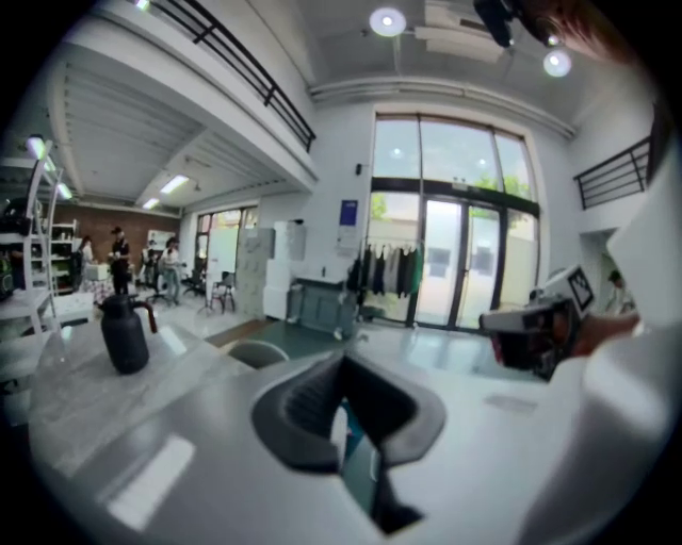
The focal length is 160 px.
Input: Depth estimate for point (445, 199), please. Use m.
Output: Depth: 2.445 m.
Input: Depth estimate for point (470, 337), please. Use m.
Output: Depth: 2.277 m.
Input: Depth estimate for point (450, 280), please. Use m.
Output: Depth: 2.515 m.
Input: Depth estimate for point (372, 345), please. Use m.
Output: Depth: 2.029 m.
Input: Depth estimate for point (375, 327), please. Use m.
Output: Depth: 2.654 m.
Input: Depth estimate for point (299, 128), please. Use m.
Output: Depth: 2.304 m.
